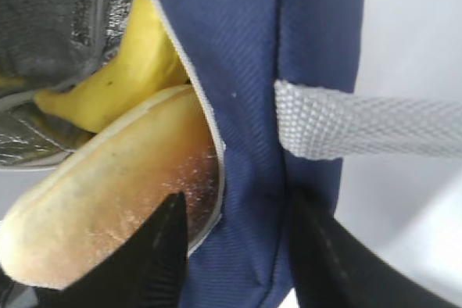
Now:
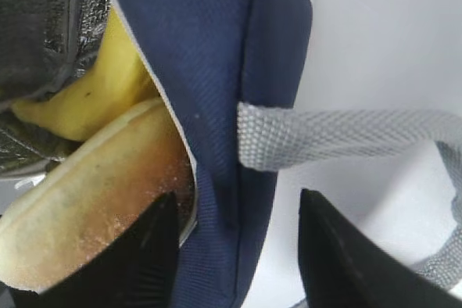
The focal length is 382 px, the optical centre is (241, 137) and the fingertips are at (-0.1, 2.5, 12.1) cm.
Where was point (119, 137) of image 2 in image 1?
[138, 125]
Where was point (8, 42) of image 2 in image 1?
[33, 32]
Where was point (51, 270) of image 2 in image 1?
[59, 264]
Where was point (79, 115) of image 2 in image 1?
[100, 105]
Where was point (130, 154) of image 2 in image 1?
[148, 143]
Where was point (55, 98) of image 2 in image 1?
[77, 88]
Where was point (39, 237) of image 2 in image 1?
[48, 228]
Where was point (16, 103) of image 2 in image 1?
[38, 94]
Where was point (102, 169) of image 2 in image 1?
[118, 157]
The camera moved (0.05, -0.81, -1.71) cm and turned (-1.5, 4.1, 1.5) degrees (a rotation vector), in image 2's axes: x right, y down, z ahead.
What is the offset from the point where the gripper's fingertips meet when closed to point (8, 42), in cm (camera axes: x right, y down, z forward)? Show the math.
Same point in image 1: (33, 32)
Lens distortion: small
Without the rotation = (33, 32) rotated by (1.5, -4.1, -1.5) degrees = (-9, 22)
Shift in y = 22 - 42 = -20 px
Pixels from centre = 22 - 137 = -115 px
Depth = (focal length * move down - pixels from centre * move ahead) / shift = (382 * (-0.81) - (-115) * (-1.71)) / (-20) = (-309.42 - 196.65) / (-20) = -506.07 / (-20) = 25.3 cm
Right of the camera ~ -15.2 cm
Down from the camera ~ -6.2 cm
From the fingertips = (right, down, depth) - fingertips = (-15.2, -6.2, 25.3) - (-0.1, 2.5, 12.1) = (-15.1, -8.7, 13.2) cm
If I closed now, would that point be between the fingertips? no
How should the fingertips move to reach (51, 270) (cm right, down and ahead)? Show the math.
Same point in image 1: (59, 264)
Lens distortion: small
Without the rotation = (59, 264) rotated by (1.5, -4.1, -1.5) degrees = (29, 263)
Shift in x = 29 - 51 = -22 px
Pixels from centre = 29 - 241 = -212 px
Depth = (focal length * move right - pixels from centre * move ahead) / shift = (382 * 0.05 - (-212) * (-1.71)) / (-22) = (19.1 - 362.52) / (-22) = -343.42 / (-22) = 15.6 cm
Right of the camera ~ -7.6 cm
Down from the camera ~ 5.4 cm
From the fingertips = (right, down, depth) - fingertips = (-7.6, 5.4, 15.6) - (-0.1, 2.5, 12.1) = (-7.5, 2.9, 3.5) cm
If I closed now, would that point be between the fingertips? no
